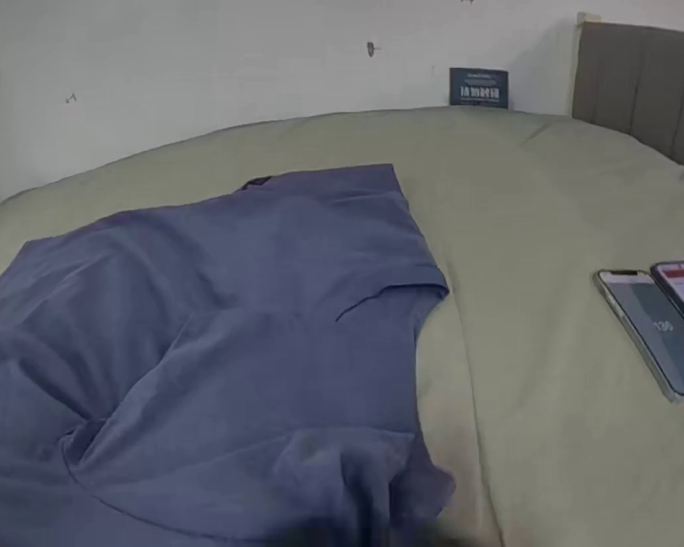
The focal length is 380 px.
Of the surface at column 378, row 87 and the surface at column 117, row 511, the one in front from the camera's view is the surface at column 117, row 511.
Of the surface at column 576, row 70 and the surface at column 119, row 522, the one nearer the lens is the surface at column 119, row 522.
The surface at column 472, row 98 sits deeper in the scene than the surface at column 417, row 372, by 79.5 centimetres.
